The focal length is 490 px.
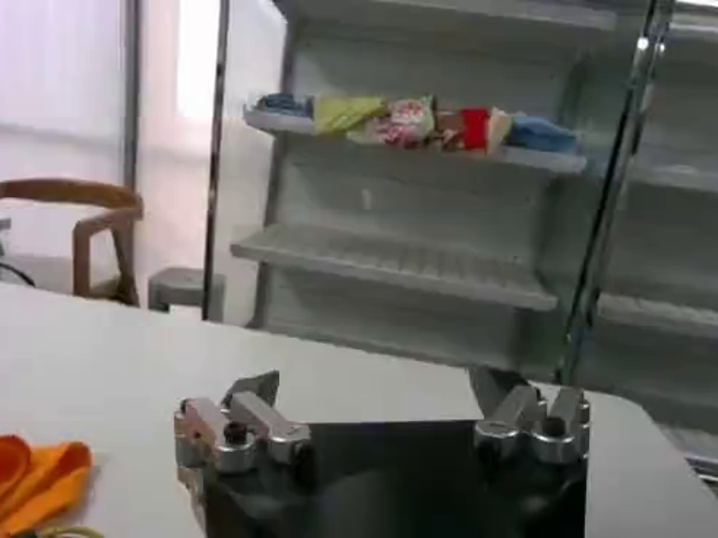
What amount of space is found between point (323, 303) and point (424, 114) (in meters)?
0.783

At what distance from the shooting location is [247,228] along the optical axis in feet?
4.884

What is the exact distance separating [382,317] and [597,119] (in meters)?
0.896

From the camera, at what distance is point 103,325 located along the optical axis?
61.2cm

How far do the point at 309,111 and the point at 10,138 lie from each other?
1593mm

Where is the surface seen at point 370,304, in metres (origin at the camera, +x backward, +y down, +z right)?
(-1.689, 0.125, 0.041)

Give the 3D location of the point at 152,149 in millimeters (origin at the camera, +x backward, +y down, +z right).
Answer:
(-1999, -487, -845)

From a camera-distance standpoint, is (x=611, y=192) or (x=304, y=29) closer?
(x=611, y=192)

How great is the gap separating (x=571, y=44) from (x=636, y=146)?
1.349 feet

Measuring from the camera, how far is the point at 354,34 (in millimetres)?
1530

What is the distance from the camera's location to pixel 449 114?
1.204 m

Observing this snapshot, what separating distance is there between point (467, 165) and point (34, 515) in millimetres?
1458

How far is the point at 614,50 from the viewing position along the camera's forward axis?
3.795 feet

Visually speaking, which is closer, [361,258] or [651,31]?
[651,31]

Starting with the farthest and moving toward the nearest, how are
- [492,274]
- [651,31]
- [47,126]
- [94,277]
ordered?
1. [47,126]
2. [94,277]
3. [492,274]
4. [651,31]

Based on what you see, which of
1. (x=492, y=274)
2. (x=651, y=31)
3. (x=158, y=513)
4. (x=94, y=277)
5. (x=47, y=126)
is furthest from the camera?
(x=47, y=126)

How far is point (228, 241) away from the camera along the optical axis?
4.514 feet

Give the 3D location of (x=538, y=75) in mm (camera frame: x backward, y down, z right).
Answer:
(-1498, -600, 559)

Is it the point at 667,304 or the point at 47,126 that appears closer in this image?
the point at 667,304

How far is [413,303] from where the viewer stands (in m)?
1.660

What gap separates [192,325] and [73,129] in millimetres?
1834

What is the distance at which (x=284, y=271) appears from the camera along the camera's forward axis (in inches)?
67.90

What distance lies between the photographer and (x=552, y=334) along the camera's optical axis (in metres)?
1.307
